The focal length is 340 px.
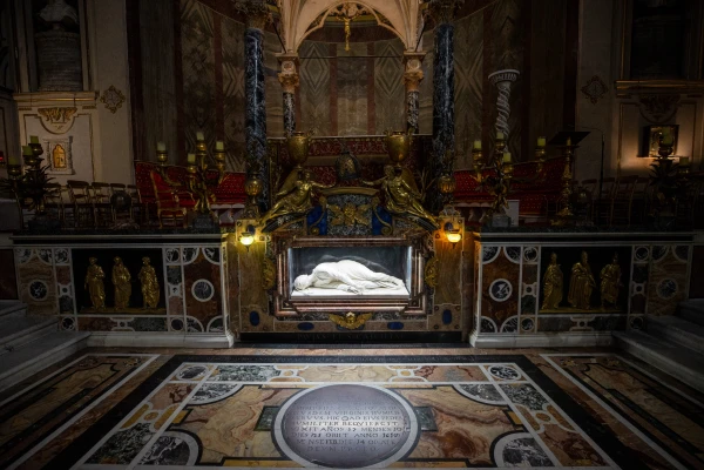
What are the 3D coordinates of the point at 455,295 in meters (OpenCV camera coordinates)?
(1.31, 0.76, 4.31)

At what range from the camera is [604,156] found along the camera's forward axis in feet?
27.6

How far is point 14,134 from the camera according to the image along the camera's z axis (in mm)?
9039

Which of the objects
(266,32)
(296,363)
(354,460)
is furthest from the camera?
(266,32)

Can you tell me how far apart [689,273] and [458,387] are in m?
3.37

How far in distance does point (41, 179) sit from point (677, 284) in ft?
25.8

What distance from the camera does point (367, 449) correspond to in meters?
2.43

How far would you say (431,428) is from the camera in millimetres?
2680

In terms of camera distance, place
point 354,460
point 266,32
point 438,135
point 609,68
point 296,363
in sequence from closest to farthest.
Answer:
point 354,460, point 296,363, point 438,135, point 609,68, point 266,32

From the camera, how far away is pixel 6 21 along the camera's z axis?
341 inches

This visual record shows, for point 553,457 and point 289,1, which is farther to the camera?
point 289,1

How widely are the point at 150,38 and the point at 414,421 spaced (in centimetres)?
1083

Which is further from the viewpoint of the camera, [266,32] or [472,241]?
[266,32]

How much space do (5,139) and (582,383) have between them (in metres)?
13.1

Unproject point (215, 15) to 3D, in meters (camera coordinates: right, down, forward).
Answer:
(-4.23, -6.77, 10.56)

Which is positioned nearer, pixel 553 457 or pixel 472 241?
pixel 553 457

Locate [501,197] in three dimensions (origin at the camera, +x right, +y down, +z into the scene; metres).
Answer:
(1.80, -0.45, 4.11)

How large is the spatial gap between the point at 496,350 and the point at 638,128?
26.3 feet

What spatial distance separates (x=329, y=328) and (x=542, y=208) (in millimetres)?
6327

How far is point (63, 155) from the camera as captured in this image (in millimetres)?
8828

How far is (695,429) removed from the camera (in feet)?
8.77

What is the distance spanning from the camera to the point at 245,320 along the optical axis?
171 inches

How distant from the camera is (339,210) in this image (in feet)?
14.0
